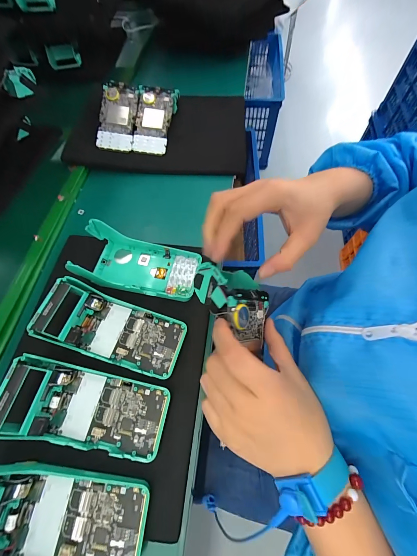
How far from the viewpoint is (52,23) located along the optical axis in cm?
51.7

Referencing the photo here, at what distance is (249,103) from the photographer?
1134mm

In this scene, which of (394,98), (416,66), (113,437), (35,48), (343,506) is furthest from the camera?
(394,98)

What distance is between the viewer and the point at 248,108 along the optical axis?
3.929 feet

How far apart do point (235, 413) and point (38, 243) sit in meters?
0.385

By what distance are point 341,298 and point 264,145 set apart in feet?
4.670

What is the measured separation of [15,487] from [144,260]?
11.08 inches

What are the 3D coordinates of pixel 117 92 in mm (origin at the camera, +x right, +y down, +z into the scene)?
(-176, -359, 478)

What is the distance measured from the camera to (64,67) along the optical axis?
56.7 centimetres

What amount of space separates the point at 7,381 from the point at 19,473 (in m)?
0.089

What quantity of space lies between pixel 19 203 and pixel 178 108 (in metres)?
0.407

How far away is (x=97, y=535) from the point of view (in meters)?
0.238

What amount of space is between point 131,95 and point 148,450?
0.598 meters

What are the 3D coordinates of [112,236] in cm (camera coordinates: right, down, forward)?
(-14.4, -6.2, 37.2)

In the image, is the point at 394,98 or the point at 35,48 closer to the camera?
the point at 35,48

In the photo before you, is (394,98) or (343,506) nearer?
(343,506)

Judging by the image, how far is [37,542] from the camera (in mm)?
236

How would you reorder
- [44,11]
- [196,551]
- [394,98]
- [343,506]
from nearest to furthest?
[343,506] → [44,11] → [196,551] → [394,98]

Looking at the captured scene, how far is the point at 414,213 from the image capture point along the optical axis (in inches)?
9.09

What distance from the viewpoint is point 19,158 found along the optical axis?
0.515 meters

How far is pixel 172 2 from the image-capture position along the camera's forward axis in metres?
0.559

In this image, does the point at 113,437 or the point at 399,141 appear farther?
the point at 399,141

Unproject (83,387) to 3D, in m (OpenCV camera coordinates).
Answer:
(-0.151, 0.132, 0.296)
